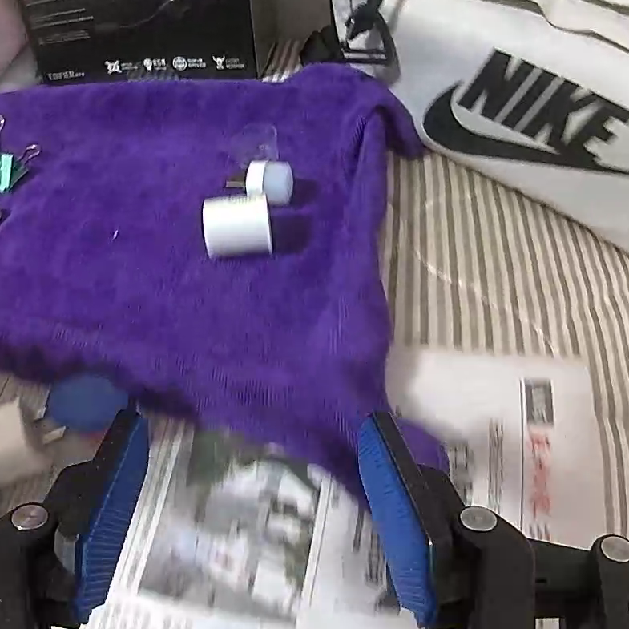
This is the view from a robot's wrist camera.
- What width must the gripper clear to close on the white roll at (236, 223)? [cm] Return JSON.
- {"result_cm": 3.2}
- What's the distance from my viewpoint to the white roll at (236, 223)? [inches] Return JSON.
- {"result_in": 9.1}
